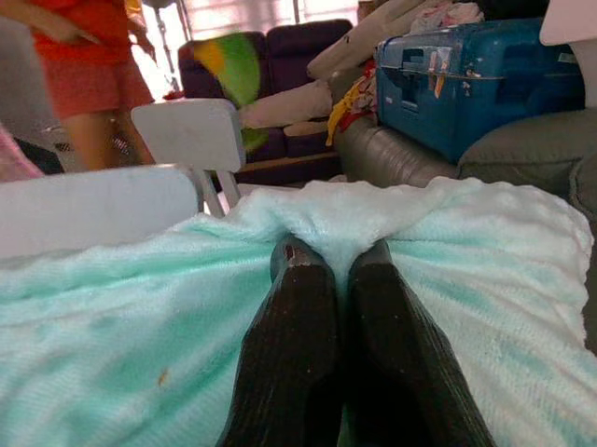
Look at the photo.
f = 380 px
The range from the camera to pixel <382, 102> is 113 cm.
Between pixel <88, 328> and pixel <151, 418>, the one that lies farther from the camera is pixel <88, 328>.
Measured from the camera, pixel <396, 140> is 103 cm away.
The extra depth of pixel <509, 254> over pixel <579, 411> is 4 cm.
